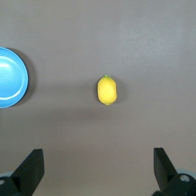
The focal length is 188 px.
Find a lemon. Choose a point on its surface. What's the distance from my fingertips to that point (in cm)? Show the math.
Where the fingertips would meet: at (99, 150), depth: about 16.4 cm
Lemon: at (107, 90), depth: about 54.2 cm
Ahead = object depth - fingertip depth = 54.2 - 16.4 = 37.8 cm
Right of the fingertips: about -0.2 cm
Down from the fingertips: about -3.8 cm
Straight-line distance = sqrt(ahead^2 + right^2 + down^2) = sqrt(37.8^2 + (-0.2)^2 + (-3.8)^2) = 38.0 cm
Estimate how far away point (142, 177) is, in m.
0.64
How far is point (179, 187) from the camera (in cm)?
9.7
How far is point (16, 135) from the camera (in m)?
0.64
